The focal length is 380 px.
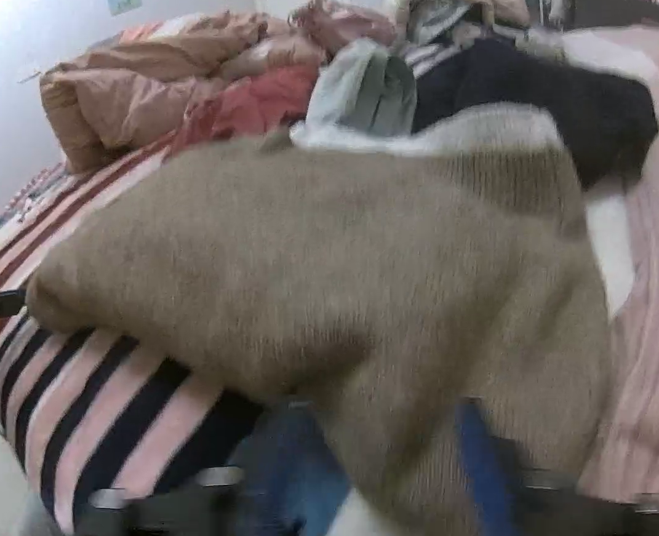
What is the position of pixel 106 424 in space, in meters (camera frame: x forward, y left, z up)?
(0.210, 0.156, -0.099)

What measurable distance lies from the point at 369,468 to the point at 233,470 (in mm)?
78

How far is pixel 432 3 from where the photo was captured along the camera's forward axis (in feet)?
4.60

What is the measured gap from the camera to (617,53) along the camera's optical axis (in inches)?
21.14

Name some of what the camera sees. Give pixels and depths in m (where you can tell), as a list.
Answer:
- sweater (325, 272)
- pink quilt (152, 77): 0.763 m
- grey garment (367, 88): 0.338 m
- dark navy garment (557, 94): 0.268 m

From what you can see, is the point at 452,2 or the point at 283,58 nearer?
the point at 283,58

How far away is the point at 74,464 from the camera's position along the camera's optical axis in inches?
7.42

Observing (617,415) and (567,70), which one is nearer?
(617,415)

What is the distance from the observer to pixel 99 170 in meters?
0.71

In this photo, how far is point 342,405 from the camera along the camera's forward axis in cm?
15.0

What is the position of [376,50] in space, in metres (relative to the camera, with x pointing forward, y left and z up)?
(0.327, -0.039, 0.215)

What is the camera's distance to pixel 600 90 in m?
0.26

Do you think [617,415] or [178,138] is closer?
[617,415]

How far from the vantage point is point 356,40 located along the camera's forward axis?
93.9 cm

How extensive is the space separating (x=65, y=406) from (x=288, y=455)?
0.25 m

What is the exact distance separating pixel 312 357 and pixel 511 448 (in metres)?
0.10

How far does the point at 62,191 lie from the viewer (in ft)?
2.32

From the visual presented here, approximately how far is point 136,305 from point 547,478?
23.3 cm
